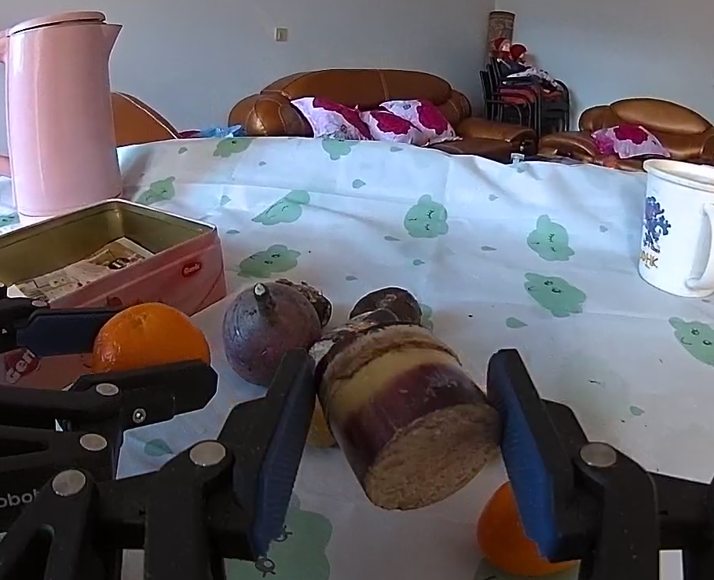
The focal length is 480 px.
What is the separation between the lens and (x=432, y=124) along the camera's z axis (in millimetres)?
3053

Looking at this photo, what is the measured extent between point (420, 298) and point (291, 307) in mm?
123

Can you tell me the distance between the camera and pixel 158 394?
0.142 metres

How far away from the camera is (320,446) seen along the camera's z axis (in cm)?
20.2

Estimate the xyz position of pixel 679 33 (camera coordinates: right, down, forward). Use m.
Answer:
(2.698, -2.107, 2.959)

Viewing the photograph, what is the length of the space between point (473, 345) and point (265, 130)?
98.72 inches

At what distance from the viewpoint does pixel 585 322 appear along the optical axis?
292 millimetres

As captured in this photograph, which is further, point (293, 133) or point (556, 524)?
point (293, 133)

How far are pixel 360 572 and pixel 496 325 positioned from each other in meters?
0.186

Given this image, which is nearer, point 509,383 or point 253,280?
point 509,383

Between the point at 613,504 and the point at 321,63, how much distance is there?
342.1 cm

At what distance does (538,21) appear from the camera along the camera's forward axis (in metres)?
3.834

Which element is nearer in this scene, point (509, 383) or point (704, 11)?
point (509, 383)

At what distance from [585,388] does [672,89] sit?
425.4 centimetres

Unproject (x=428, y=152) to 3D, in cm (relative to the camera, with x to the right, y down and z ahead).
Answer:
(7.6, -14.7, 50.0)

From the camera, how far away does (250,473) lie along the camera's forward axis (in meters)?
0.077

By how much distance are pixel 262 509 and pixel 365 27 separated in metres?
3.696

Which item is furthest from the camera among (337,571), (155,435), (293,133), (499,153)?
(499,153)

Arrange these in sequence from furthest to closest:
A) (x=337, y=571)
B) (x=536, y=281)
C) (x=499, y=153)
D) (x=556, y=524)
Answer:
(x=499, y=153) > (x=536, y=281) > (x=337, y=571) > (x=556, y=524)

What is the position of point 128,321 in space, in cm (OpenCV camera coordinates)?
(-8.5, 1.3, 16.5)

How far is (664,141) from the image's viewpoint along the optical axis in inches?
115.21

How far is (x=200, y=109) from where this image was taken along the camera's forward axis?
8.594 ft

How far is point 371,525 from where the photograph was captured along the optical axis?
165 millimetres
